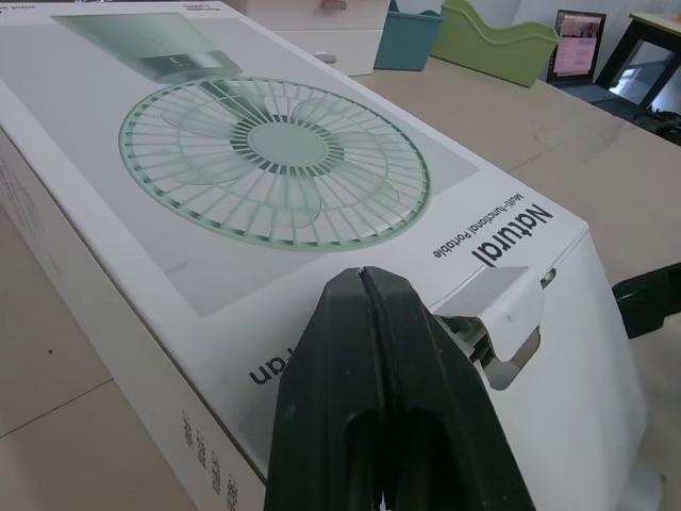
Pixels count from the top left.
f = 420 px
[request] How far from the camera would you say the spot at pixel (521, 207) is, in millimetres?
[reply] The camera is 165mm from the spot at pixel (521, 207).
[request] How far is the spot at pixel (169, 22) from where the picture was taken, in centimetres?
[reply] 21.4cm or so.
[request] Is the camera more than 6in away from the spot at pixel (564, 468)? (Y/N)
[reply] N
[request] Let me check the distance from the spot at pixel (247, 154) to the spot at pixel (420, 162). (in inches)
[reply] Roughly 2.7in in a straight line.
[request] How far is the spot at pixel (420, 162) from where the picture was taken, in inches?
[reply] 6.7in from the camera.
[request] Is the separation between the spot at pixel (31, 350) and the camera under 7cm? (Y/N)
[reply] N
